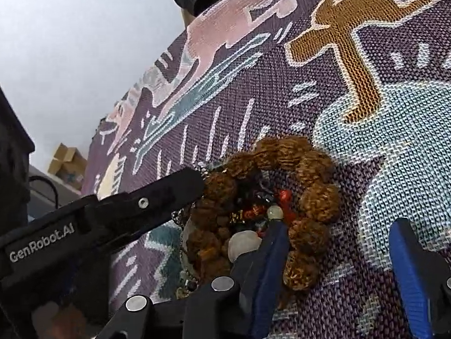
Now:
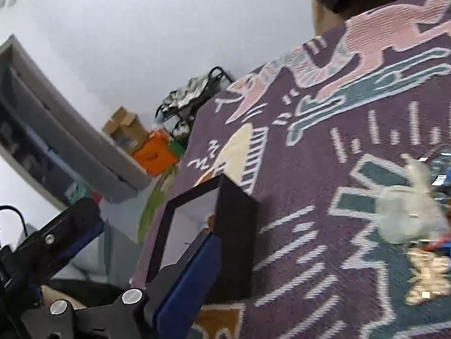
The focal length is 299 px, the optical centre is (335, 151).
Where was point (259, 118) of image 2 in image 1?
[124, 147]
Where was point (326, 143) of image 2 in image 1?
[153, 169]
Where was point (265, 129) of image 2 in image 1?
[124, 158]
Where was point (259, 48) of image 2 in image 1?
hidden
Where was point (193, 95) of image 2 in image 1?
hidden
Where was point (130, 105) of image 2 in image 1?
[68, 141]
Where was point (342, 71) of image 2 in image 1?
[182, 83]
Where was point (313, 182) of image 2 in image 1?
hidden
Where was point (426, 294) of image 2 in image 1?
out of view
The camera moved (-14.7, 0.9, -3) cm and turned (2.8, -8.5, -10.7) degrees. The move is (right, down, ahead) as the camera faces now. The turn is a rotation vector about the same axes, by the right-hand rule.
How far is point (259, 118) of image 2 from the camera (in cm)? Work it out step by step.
Match in image 1: (124, 147)
Lens distortion: too large to triangulate
Depth ≈ 46.5 cm
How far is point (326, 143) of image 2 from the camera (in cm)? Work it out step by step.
Match in image 1: (153, 169)
Lens distortion: too large to triangulate
Depth ≈ 34.0 cm
